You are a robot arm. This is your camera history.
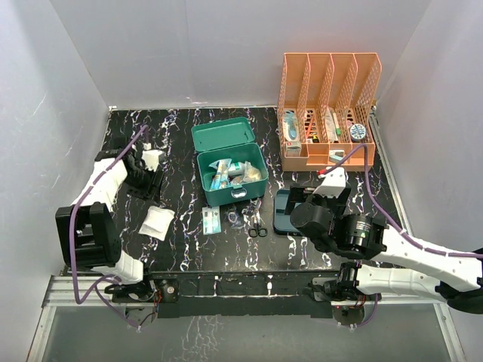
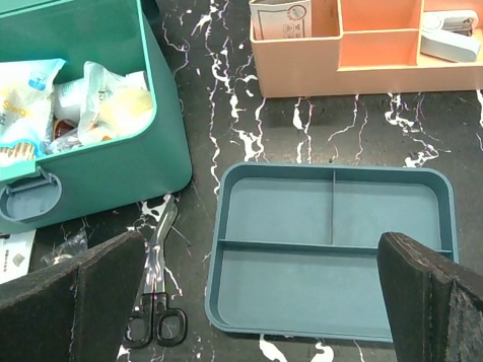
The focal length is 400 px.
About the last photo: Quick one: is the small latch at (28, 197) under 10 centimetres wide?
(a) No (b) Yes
b
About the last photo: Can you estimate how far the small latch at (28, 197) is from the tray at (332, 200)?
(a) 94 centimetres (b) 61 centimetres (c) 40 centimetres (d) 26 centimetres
d
